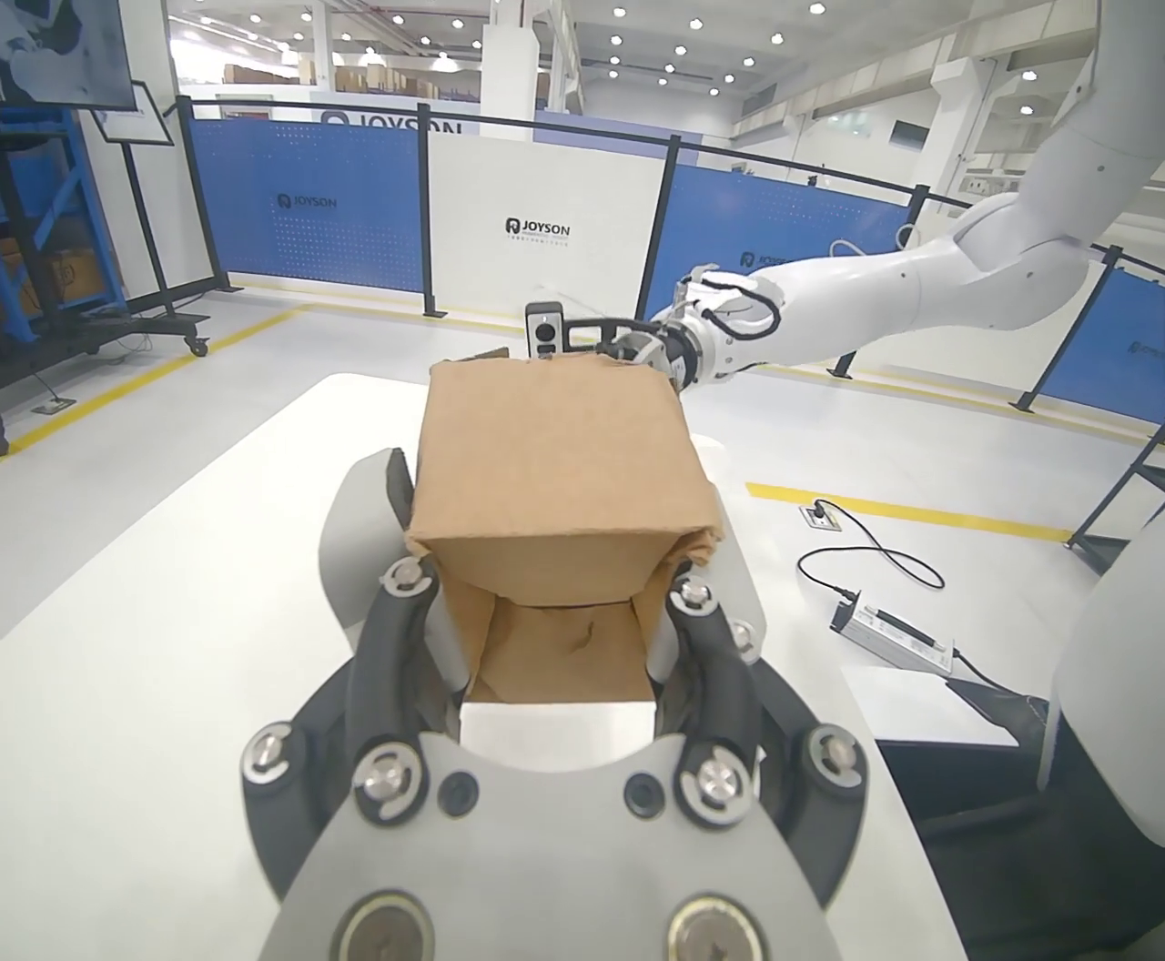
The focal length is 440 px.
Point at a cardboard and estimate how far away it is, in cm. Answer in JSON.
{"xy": [564, 491], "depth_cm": 10.5}
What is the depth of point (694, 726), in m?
0.068
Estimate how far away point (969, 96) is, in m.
3.442
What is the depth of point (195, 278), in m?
2.785
